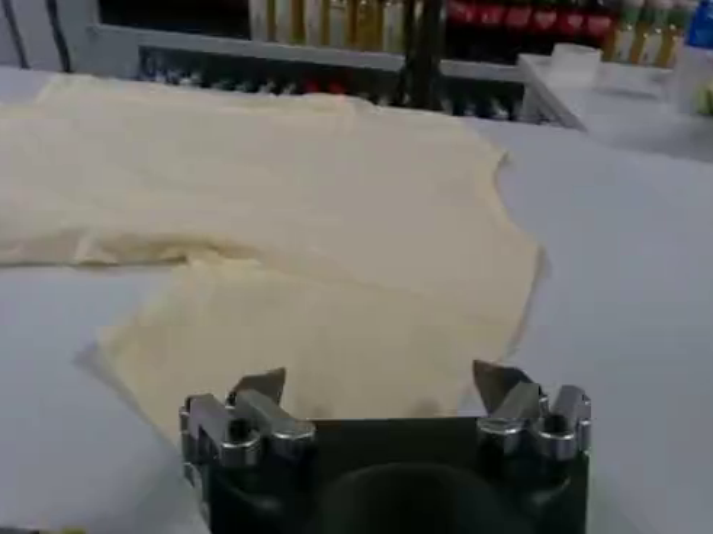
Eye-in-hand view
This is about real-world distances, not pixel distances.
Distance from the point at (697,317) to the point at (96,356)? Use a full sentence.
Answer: The distance from the point at (96,356) to the point at (697,317) is 38.0 cm.
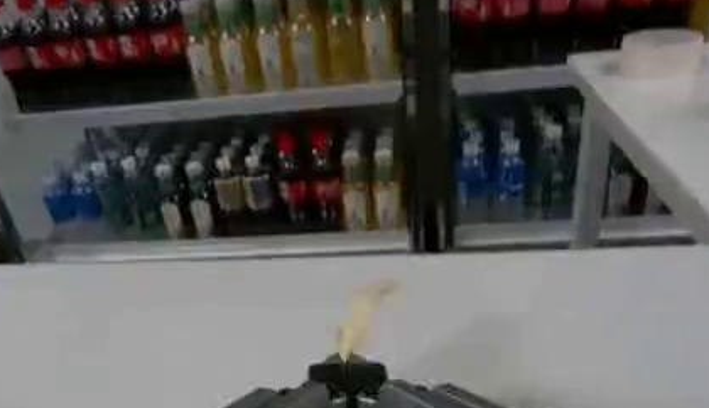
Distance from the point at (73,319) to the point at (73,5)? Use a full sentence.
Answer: The distance from the point at (73,5) to the point at (73,319) is 96.7 cm.
